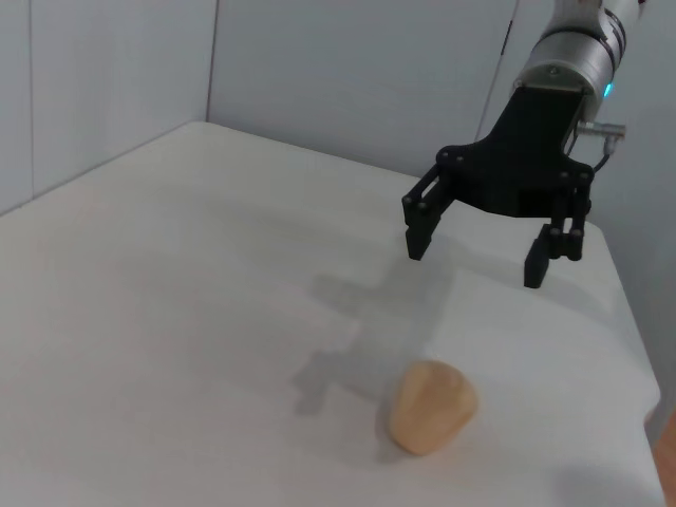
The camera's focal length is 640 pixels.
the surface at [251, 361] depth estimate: 47 centimeters.
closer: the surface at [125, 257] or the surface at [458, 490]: The surface at [458, 490].
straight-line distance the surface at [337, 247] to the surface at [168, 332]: 24 centimeters.
